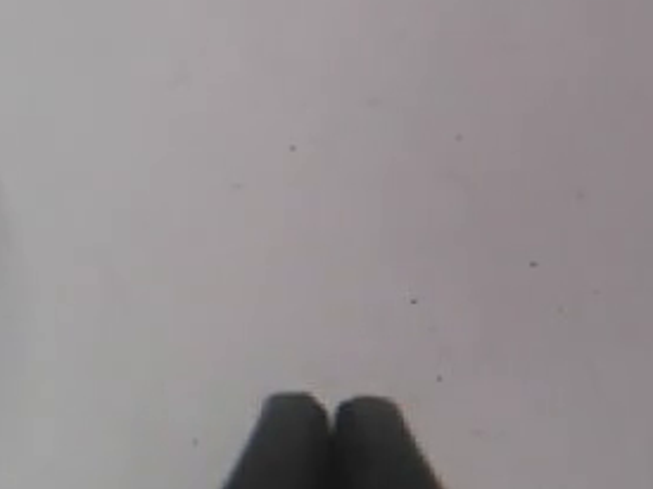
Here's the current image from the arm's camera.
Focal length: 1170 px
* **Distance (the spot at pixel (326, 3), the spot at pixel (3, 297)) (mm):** 103
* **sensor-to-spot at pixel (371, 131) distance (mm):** 260
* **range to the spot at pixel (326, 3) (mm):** 258
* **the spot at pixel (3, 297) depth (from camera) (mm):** 277
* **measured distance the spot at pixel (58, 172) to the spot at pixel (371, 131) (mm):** 74
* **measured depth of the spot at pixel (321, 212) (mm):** 263
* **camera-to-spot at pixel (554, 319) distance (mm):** 257
